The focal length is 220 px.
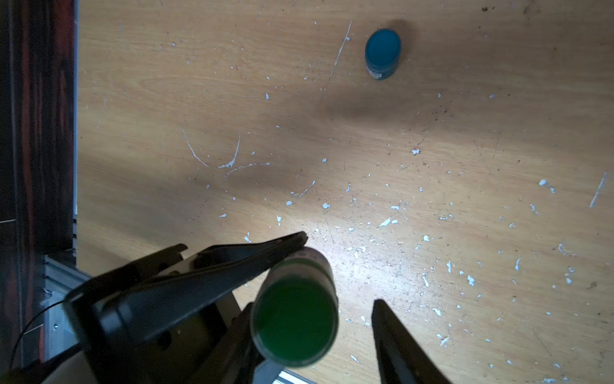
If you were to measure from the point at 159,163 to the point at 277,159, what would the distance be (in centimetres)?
20.4

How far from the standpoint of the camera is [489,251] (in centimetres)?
22.6

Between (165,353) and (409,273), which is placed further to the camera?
(409,273)

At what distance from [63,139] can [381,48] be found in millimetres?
602

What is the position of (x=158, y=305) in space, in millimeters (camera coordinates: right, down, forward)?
(-66, 46, 93)

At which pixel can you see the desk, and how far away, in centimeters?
(465,133), 22.0 centimeters

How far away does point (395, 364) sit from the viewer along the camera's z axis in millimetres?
70

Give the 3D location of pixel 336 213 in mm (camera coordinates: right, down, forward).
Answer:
(32, 27, 267)

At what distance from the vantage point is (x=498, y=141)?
21.3 cm

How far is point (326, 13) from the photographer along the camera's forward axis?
0.809 ft

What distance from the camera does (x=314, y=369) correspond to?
0.30 metres

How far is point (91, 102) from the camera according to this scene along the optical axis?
366 mm

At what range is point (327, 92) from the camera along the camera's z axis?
255 millimetres

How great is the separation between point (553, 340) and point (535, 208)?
129mm

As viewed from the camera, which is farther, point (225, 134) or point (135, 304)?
point (225, 134)

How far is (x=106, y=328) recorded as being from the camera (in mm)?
93

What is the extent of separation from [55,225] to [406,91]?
27.18 inches
